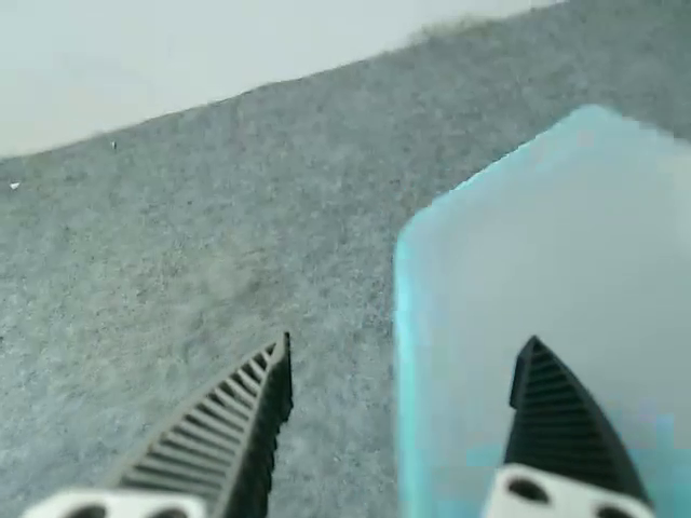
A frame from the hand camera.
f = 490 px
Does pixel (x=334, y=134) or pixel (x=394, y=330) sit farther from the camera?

Pixel (x=334, y=134).

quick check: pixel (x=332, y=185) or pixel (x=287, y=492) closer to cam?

Pixel (x=287, y=492).

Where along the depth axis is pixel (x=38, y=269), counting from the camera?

About 329 millimeters.

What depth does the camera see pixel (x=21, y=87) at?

About 373 millimeters.

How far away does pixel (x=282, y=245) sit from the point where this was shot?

About 284 millimeters.

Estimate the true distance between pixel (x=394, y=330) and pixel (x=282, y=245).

About 88 millimeters.

